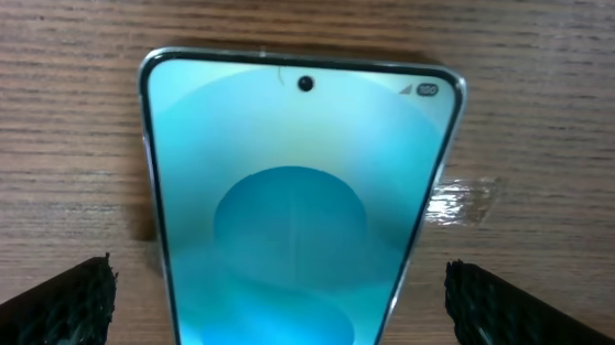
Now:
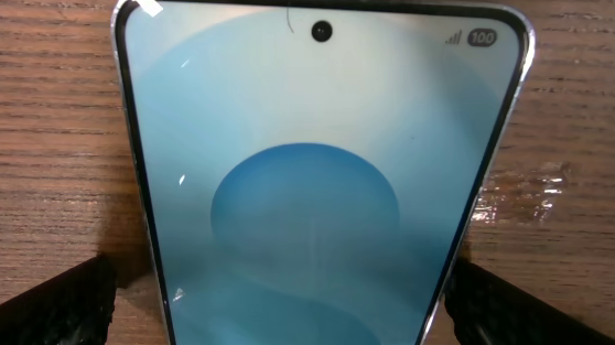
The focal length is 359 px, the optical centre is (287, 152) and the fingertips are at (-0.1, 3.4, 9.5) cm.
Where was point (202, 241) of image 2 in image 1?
[205, 244]
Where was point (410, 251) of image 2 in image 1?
[376, 250]
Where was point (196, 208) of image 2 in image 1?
[202, 218]
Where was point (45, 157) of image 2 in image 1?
[69, 174]
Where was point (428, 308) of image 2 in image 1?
[392, 294]
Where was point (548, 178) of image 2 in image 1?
[485, 189]
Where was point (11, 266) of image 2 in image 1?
[32, 266]
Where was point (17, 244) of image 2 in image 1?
[38, 247]
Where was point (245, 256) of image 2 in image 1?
[241, 255]
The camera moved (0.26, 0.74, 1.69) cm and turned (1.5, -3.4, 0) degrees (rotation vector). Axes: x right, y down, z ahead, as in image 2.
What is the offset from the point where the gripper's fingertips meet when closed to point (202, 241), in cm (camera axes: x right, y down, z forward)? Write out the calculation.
In image 1: (205, 244)
Lens distortion: small
With the camera's turn undone = (205, 244) rotated by (-1.5, 3.4, 0) degrees = (227, 253)
Shift in x = 227 - 202 = 25 px
Pixels from centre = 227 - 287 = -60 px
Depth = (focal length * move right - pixels from centre * move ahead) / shift = (359 * 0.26 - (-60) * 1.69) / 25 = (93.34 - (-101.4)) / 25 = 194.74 / 25 = 7.8 cm
Right of the camera = (x - centre x) * depth / focal length = (202 - 287) * 7.8 / 359 = -1.8 cm
Down from the camera = (y - centre y) * depth / focal length = (241 - 152) * 7.8 / 359 = 1.9 cm
Offset = (right, down, depth) - fingertips = (-1.8, 1.9, 7.8) - (-0.1, 3.4, 9.5) = (-1.7, -1.5, -1.7) cm
Between the fingers? no
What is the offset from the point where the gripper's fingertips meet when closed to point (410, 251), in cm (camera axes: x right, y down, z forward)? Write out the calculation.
In image 1: (376, 250)
Lens distortion: small
With the camera's turn undone = (376, 250) rotated by (-1.5, 3.4, 0) degrees = (400, 262)
Shift in y = 262 - 251 = 11 px
Pixels from centre = 262 - 152 = 110 px
Depth = (focal length * move down - pixels from centre * move ahead) / shift = (359 * 0.74 - 110 * 1.69) / 11 = (265.66 - 185.9) / 11 = 79.76 / 11 = 7.3 cm
Right of the camera = (x - centre x) * depth / focal length = (410 - 287) * 7.3 / 359 = 2.5 cm
Down from the camera = (y - centre y) * depth / focal length = (251 - 152) * 7.3 / 359 = 2.0 cm
Offset = (right, down, depth) - fingertips = (2.5, 2.0, 7.3) - (-0.1, 3.4, 9.5) = (2.6, -1.4, -2.2) cm
Between the fingers? no
